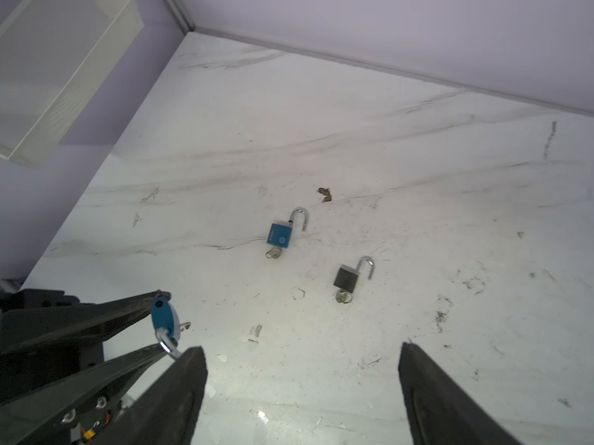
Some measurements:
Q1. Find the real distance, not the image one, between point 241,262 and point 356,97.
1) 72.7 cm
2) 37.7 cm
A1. 2

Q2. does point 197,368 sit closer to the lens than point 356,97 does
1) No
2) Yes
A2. 2

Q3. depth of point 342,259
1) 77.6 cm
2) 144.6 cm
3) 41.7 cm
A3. 3

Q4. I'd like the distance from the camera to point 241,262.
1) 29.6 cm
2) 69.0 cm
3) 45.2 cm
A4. 3

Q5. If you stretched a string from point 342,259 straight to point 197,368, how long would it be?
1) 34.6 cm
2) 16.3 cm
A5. 1

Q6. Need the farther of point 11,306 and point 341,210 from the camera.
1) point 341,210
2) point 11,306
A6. 1

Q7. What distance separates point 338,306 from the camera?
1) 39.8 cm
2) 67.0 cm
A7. 1

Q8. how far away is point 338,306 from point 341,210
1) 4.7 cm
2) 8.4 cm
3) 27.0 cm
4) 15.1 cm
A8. 4

